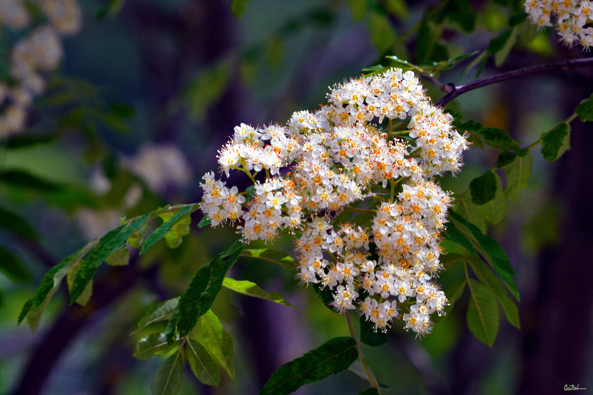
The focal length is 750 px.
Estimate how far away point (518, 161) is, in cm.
33.9
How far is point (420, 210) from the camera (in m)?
0.285
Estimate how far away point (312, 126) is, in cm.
30.3
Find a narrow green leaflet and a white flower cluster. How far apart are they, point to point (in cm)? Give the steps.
Narrow green leaflet: at (204, 288), depth ≈ 27.6 cm
White flower cluster: at (345, 177), depth ≈ 28.3 cm
Difference in the image plane ≈ 6.6 cm
Depth difference = 28.3 - 27.6 = 0.7 cm
Distance = sqrt(difference in the image plane^2 + depth difference^2) = sqrt(6.6^2 + 0.7^2) = 6.6 cm
